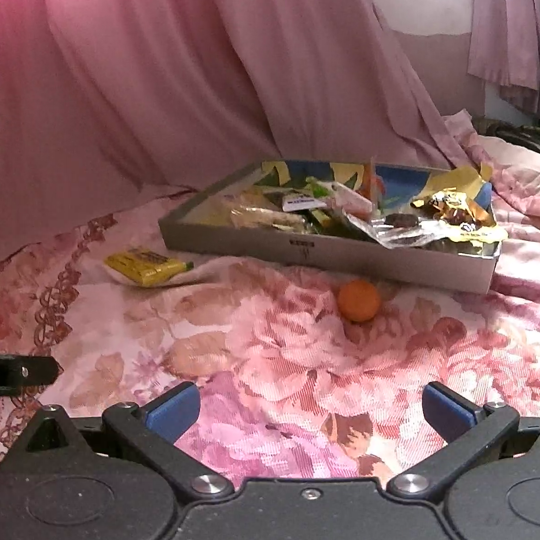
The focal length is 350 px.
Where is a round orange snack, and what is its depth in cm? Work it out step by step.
Location: (359, 301)
Edge pixels: (351, 280), (365, 321)
Span in pixels = √((365 - 351)² + (321 - 280)²) = 43 px
True span ≈ 3.5 cm
Depth = focal length · true span / span in pixels = 350 · 3.5 / 43 = 28.5 cm
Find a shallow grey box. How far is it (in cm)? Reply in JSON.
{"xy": [413, 265], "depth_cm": 27.6}
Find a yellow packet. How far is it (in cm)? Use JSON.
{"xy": [142, 265], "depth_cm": 31.3}
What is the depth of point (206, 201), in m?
0.438
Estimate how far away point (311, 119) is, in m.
0.571
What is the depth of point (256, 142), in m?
0.573
